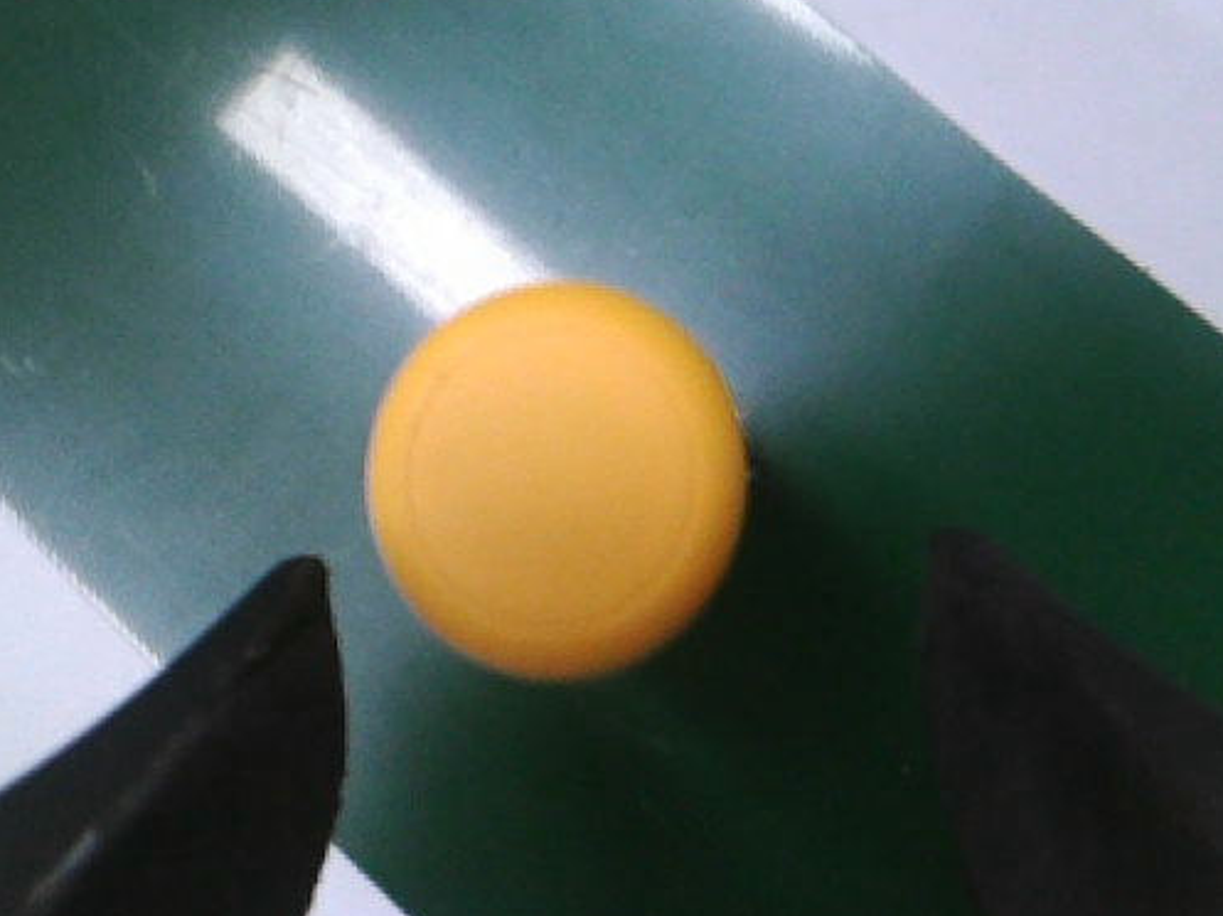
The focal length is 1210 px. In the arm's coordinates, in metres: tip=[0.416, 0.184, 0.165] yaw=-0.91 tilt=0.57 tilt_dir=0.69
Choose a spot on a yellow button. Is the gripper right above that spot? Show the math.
Yellow button: at (557, 476)
Where the gripper would land: (648, 640)
Offset right in the picture ≈ -0.009 m
Offset up in the picture ≈ 0.017 m
Picture right, in the arm's axes = (cos(yaw), sin(yaw)) = (cos(-0.91), sin(-0.91)) = (0.614, -0.790)
Picture up, in the arm's axes = (-sin(yaw), cos(yaw)) = (0.790, 0.614)
Move = offset right × picture right + offset up × picture up = -0.009 × (0.614, -0.790) + 0.017 × (0.790, 0.614) = (0.008, 0.018) m
New position = tip + move = (0.416, 0.184) + (0.008, 0.018) = (0.424, 0.202) m
Distance to move = √(0.008² + 0.018²) = 0.01970 m
Lined up (within 0.02 m)? 0.01970 < 0.02, so yes
